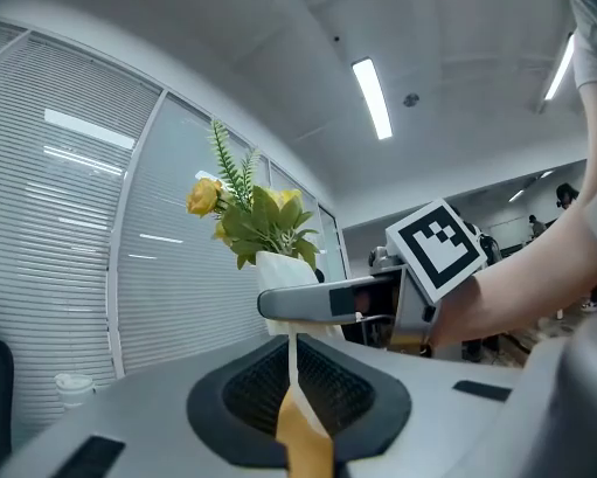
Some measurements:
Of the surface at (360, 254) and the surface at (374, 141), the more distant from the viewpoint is the surface at (360, 254).
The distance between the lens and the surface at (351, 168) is 3.53m.
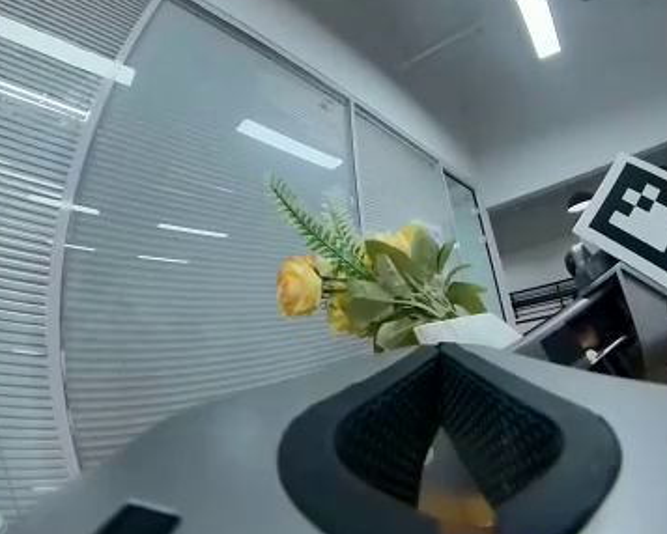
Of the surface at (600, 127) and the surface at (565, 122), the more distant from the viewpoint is the surface at (565, 122).
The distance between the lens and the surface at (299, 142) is 1.19m.
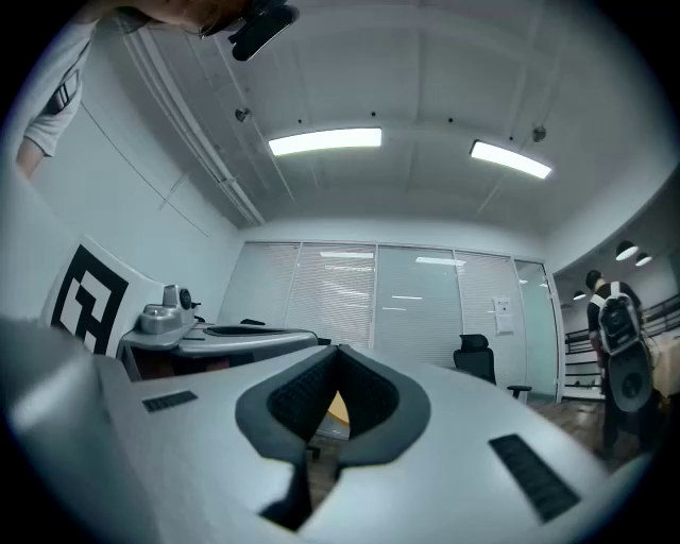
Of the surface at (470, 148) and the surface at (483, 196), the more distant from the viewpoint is the surface at (483, 196).
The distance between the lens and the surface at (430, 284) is 1.83m.
